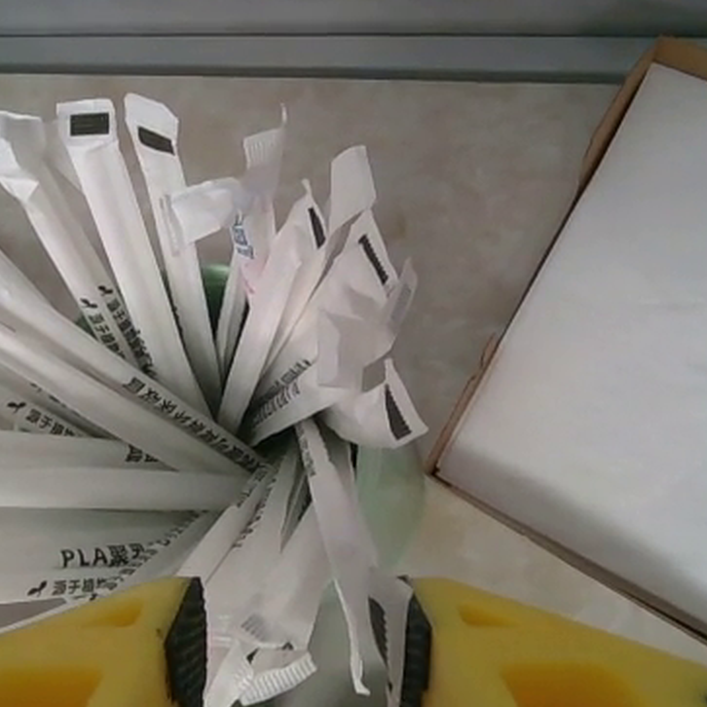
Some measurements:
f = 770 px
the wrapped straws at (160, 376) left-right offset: left: 4.2 cm
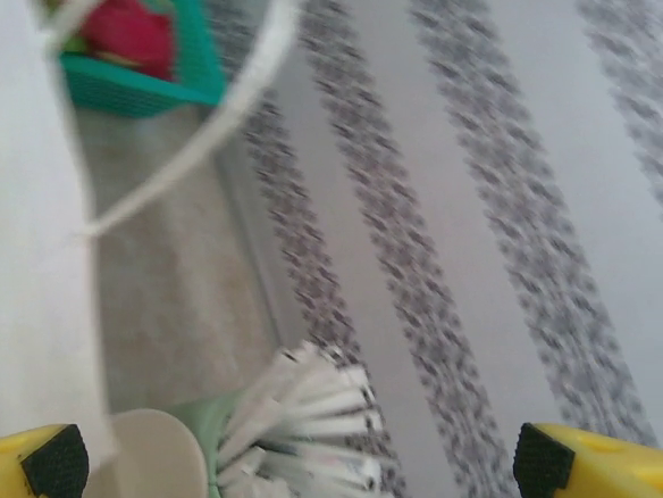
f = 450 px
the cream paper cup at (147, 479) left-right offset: left: 10.0 cm
